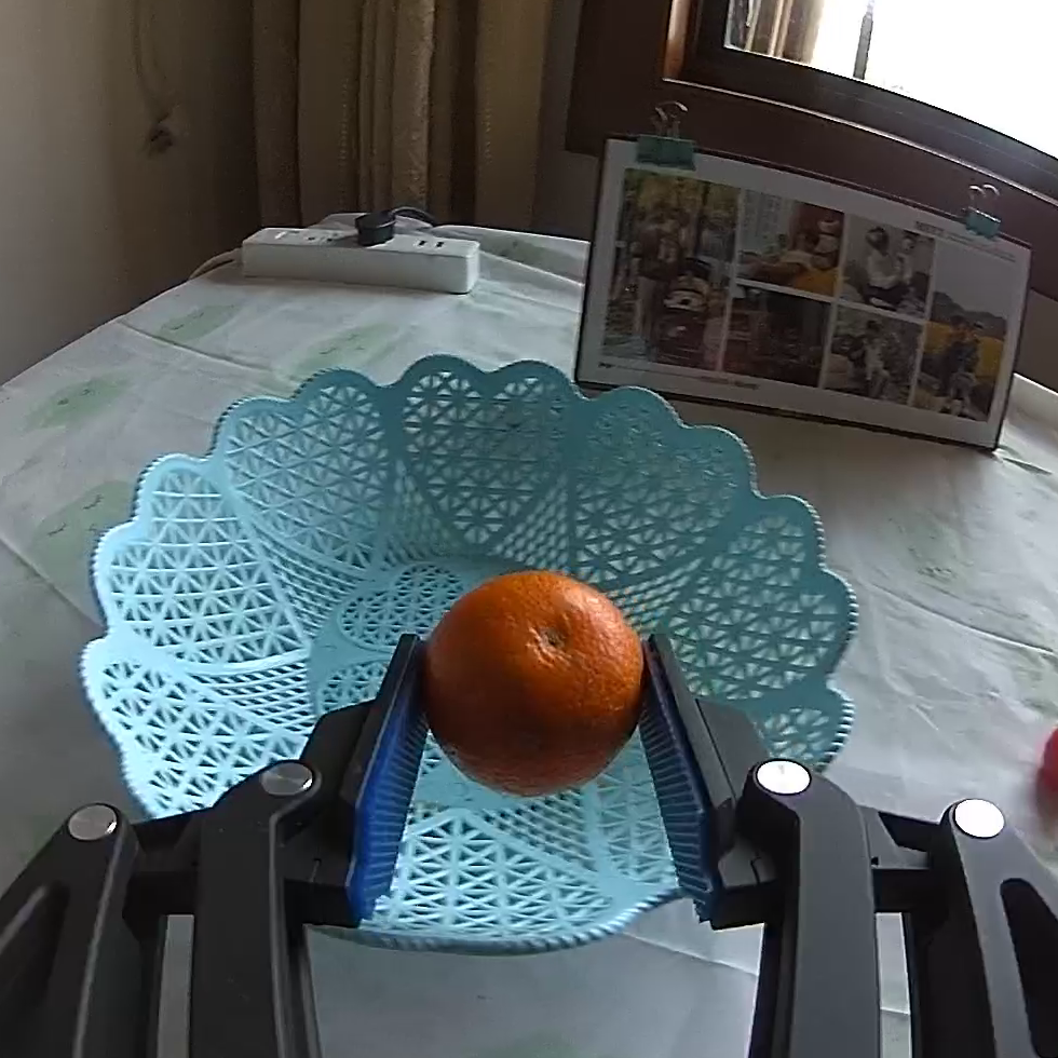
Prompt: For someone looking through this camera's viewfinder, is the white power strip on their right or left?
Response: left

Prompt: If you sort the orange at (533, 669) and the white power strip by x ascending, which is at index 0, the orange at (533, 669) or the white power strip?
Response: the white power strip

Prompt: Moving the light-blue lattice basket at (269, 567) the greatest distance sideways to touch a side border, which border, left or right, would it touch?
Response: right

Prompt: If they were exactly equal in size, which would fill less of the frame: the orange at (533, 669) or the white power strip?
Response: the white power strip

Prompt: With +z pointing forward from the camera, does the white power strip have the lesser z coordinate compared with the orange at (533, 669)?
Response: no

